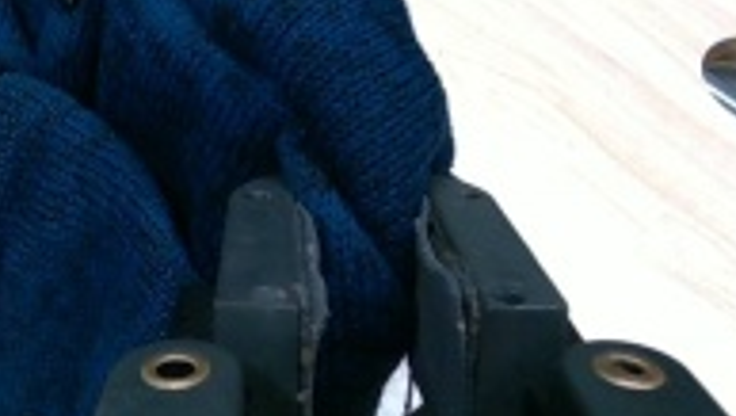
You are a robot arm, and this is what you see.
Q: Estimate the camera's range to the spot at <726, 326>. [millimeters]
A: 279 mm
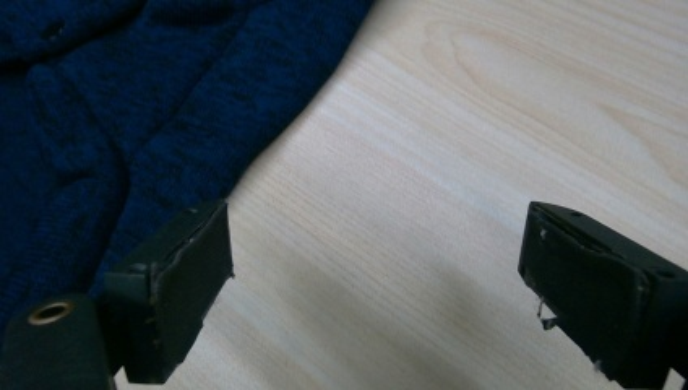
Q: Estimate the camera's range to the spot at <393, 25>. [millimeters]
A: 167 mm
